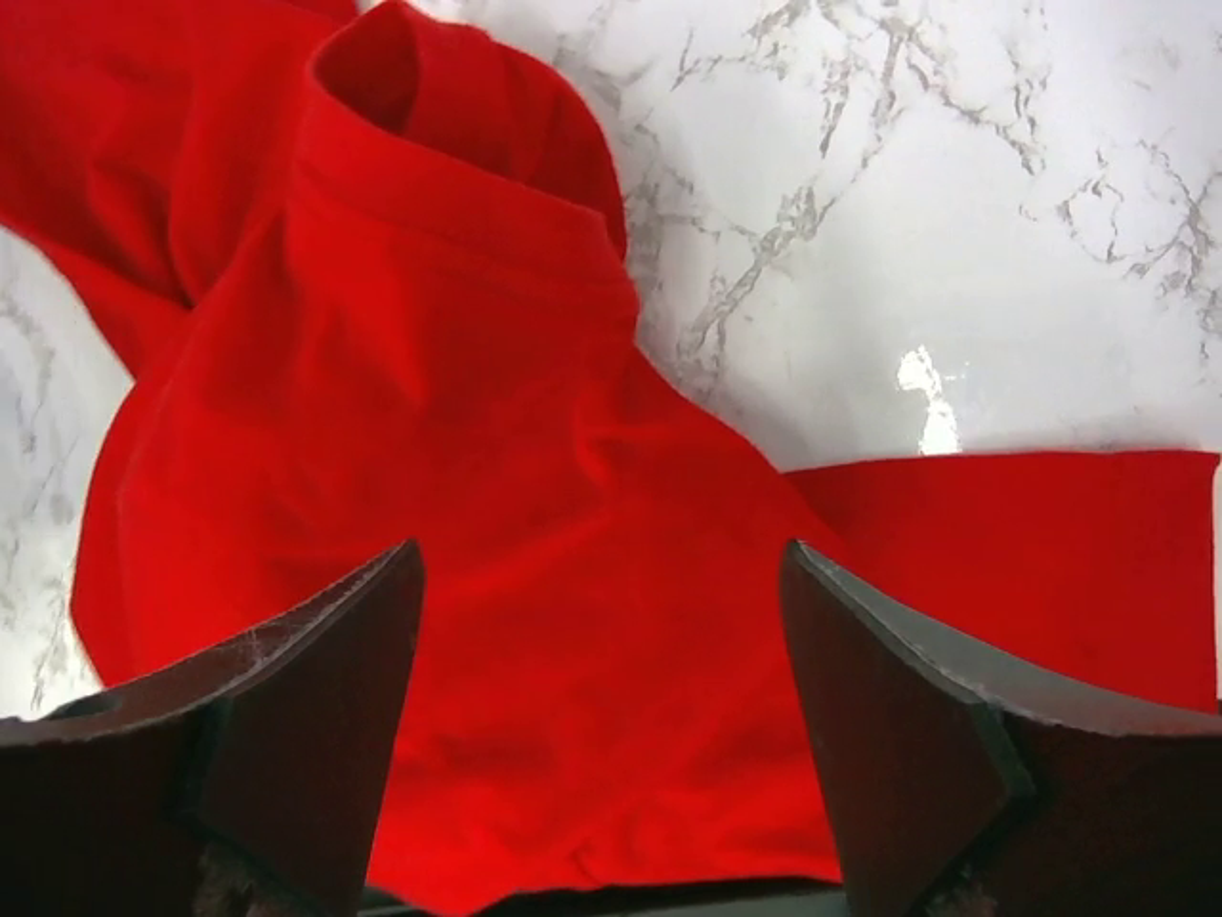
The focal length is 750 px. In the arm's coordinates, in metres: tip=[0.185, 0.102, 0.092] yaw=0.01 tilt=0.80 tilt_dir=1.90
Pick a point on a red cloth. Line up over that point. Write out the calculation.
Red cloth: pixel (388, 386)
Spot straight below the gripper: (667, 510)
Gap right in the picture ~ -0.069 m
Gap up in the picture ~ 0.035 m
Picture right, in the arm's axes = (cos(yaw), sin(yaw)) = (cos(0.01), sin(0.01)) = (1.000, 0.010)
Picture up, in the arm's axes = (-sin(yaw), cos(yaw)) = (-0.010, 1.000)
Move = gap right * picture right + gap up * picture up = -0.069 * (1.000, 0.010) + 0.035 * (-0.010, 1.000) = (-0.069, 0.034) m
Target = tip + move = (0.185, 0.102) + (-0.069, 0.034) = (0.116, 0.136) m
Length of the move = sqrt((-0.069)**2 + 0.034**2) = 0.077 m
Lined up before moving (within 0.02 m)? 0.077 >= 0.02, so no
